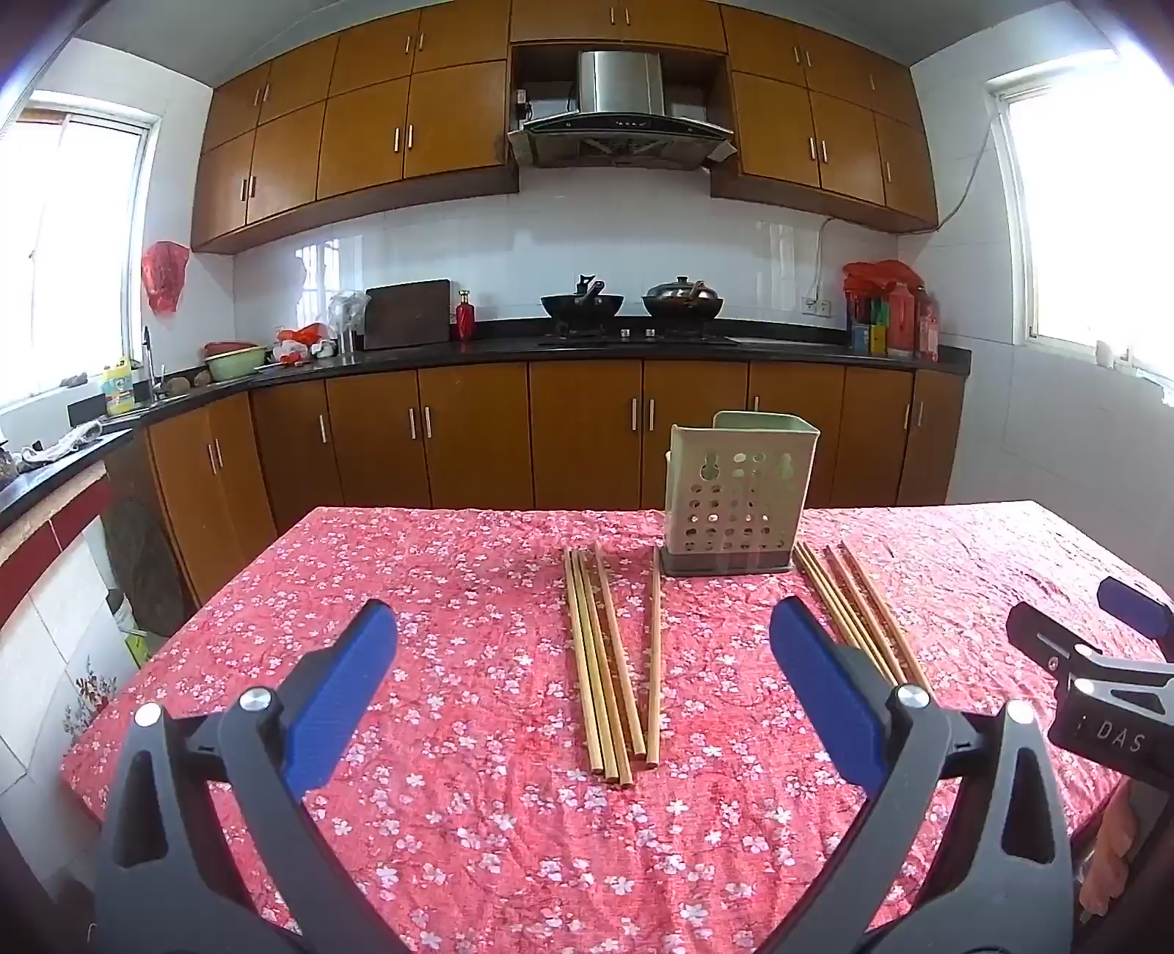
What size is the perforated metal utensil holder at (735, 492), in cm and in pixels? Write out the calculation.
Actual span ≈ 15.5 cm
Opposite edges: (734, 574), (745, 411)
Apparent span = √((745 - 734)² + (574 - 411)²) = 163 px
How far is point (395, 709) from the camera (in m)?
0.248
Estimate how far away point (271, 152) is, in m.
1.216
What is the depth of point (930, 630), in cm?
29.2
